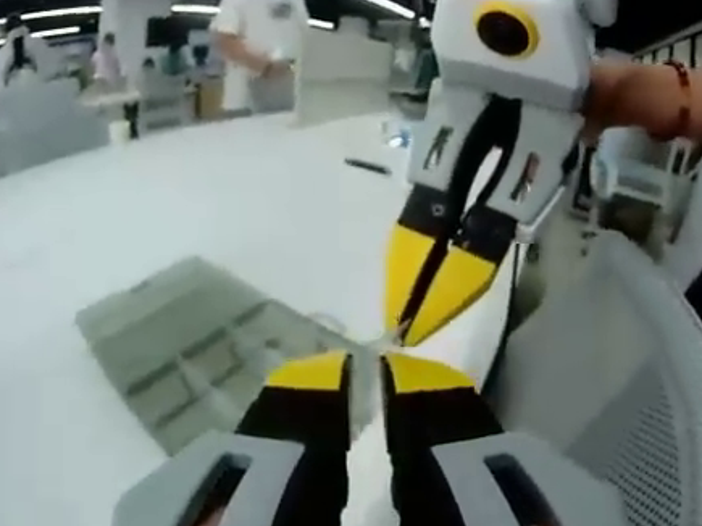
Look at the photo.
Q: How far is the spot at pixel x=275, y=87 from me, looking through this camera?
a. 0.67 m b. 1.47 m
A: b
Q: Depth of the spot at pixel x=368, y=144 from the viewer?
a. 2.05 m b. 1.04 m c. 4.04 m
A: b
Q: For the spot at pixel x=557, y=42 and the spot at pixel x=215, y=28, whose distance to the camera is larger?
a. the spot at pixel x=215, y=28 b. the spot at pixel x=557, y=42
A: a
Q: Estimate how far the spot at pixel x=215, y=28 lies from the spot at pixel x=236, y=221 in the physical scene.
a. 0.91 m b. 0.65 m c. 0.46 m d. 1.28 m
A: d
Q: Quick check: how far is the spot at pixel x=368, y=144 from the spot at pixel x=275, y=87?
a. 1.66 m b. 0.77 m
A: b
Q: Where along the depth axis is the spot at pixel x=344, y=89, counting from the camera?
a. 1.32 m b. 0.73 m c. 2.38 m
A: a
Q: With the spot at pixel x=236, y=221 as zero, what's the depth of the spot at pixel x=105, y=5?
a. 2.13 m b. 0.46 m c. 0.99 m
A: a
